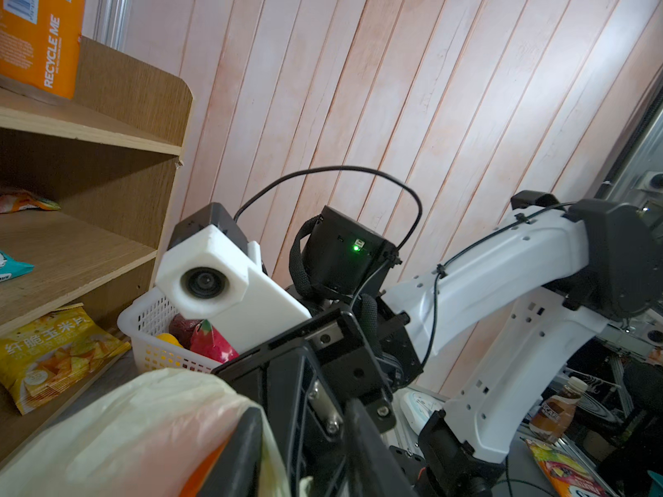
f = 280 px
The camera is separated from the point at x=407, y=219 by 65.2 centimeters.
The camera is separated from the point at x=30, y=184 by 36.9 centimeters.
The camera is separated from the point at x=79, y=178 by 37.3 centimeters.
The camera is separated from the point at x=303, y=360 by 14.1 centimeters.
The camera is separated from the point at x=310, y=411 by 14.0 centimeters.
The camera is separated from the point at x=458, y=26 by 58.0 centimeters.
